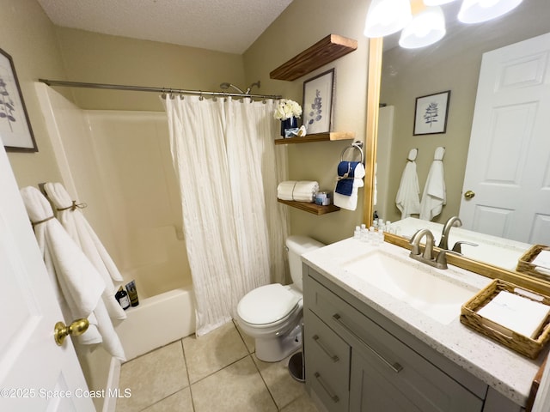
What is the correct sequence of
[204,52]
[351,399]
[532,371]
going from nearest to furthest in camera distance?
[532,371] < [351,399] < [204,52]

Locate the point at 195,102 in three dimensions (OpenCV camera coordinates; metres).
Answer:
(-0.54, -0.70, 1.48)

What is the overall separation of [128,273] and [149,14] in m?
2.16

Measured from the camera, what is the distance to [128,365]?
158 centimetres

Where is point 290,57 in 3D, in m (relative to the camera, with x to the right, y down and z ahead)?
(0.11, -1.07, 1.58)

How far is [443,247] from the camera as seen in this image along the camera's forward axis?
3.22 ft

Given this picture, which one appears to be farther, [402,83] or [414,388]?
[402,83]

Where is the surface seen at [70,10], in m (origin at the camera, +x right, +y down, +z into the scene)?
(-1.35, -1.29, 1.44)

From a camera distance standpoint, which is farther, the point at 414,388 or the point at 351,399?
the point at 351,399

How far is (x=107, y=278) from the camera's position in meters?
1.17

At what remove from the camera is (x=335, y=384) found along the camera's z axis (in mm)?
1049

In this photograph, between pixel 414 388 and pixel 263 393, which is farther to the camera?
pixel 263 393

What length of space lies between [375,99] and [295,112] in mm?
522

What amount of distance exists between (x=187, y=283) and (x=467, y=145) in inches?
94.0

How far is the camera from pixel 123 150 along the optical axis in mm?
2062

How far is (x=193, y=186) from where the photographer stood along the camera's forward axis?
157 centimetres

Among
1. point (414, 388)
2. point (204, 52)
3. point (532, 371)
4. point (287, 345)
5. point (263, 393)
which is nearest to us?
point (532, 371)

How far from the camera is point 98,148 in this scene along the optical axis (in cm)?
197

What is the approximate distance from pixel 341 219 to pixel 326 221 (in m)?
0.14

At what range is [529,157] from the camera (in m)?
0.76

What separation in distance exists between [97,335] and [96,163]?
5.27 feet

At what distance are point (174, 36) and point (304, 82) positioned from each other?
1.22 metres

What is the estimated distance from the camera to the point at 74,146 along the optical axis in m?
1.54
